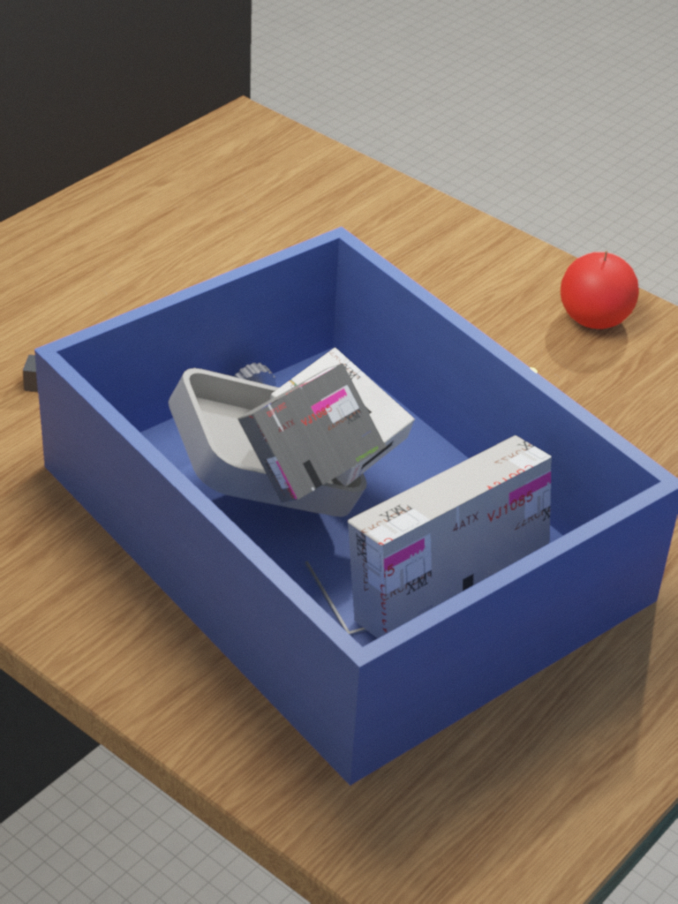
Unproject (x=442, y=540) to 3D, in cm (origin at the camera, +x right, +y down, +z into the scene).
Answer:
(7.5, 6.4, 125.6)

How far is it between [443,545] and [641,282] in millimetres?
1969

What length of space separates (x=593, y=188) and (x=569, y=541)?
2.268 m

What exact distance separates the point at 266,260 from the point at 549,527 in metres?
0.327

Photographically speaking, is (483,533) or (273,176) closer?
(483,533)

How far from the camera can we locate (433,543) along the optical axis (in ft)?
4.102

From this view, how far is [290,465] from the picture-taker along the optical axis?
1252 millimetres

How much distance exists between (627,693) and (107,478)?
41.8 cm

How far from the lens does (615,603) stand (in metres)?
1.285

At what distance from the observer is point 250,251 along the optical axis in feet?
5.434

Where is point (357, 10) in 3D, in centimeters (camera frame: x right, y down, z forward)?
(4.2, -98.7, 388.5)

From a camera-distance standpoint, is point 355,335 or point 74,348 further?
point 355,335

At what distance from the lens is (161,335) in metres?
1.396

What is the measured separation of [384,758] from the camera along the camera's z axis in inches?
46.90

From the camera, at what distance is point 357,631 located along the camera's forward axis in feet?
4.205

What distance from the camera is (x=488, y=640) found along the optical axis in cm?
119.2

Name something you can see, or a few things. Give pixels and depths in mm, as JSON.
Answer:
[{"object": "hex key", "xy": [331, 603], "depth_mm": 1302}]
